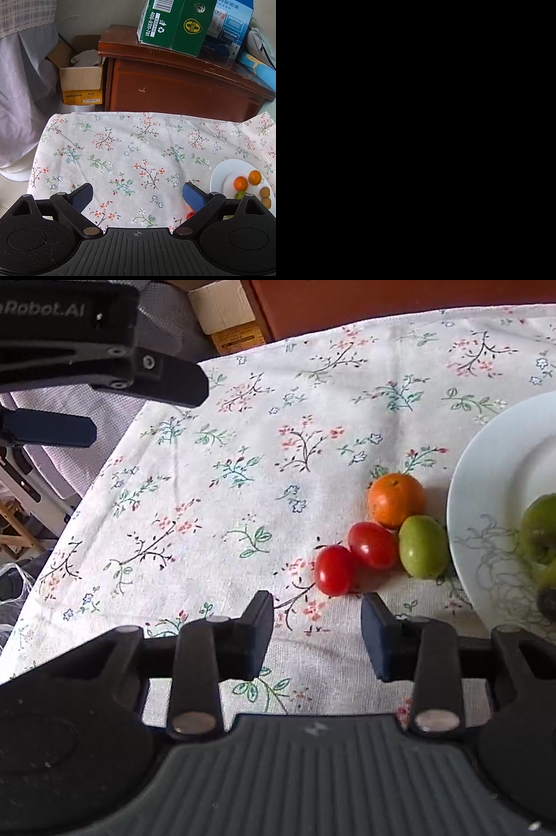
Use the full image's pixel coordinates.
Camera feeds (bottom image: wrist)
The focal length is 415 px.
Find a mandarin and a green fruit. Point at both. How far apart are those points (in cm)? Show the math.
Mandarin: pixel (396, 500), depth ≈ 19.9 cm
Green fruit: pixel (423, 547), depth ≈ 18.0 cm
Gap in the image plane ≈ 2.3 cm
Depth gap = 19.9 - 18.0 = 1.9 cm
Distance = sqrt(gap in the image plane^2 + depth gap^2) = sqrt(2.3^2 + 1.9^2) = 3.0 cm
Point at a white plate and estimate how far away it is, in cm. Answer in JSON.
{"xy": [487, 475], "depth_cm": 20.4}
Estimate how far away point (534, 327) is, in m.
0.304
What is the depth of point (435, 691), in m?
0.065
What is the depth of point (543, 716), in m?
0.052
